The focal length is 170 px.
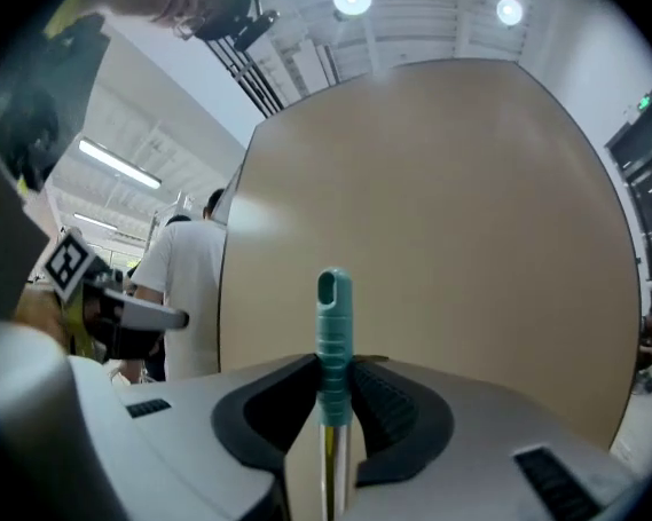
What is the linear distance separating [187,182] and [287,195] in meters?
3.065

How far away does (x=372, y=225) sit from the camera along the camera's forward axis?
255 millimetres

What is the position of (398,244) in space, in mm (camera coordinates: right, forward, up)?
(101, 231, 23)

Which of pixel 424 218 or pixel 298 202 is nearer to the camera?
pixel 424 218

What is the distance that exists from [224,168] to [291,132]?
65.25 inches

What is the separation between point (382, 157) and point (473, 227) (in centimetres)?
18.9

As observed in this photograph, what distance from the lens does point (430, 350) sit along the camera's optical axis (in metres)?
0.182

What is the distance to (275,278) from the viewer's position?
32.5cm

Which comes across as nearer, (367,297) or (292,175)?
(367,297)

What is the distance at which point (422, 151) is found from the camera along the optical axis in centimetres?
23.9

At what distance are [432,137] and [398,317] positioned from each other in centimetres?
30.3

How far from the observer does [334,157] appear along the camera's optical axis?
322mm

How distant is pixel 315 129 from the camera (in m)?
0.372

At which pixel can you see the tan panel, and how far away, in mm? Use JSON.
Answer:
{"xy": [449, 207], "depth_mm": 206}

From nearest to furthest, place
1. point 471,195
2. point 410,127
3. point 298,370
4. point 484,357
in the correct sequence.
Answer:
1. point 298,370
2. point 484,357
3. point 471,195
4. point 410,127

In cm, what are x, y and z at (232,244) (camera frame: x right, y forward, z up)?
(-24.5, 42.3, 4.3)

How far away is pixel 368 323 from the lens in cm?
22.8

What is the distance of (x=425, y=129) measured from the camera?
0.243m

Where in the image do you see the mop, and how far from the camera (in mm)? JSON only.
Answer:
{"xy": [330, 340], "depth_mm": 96}
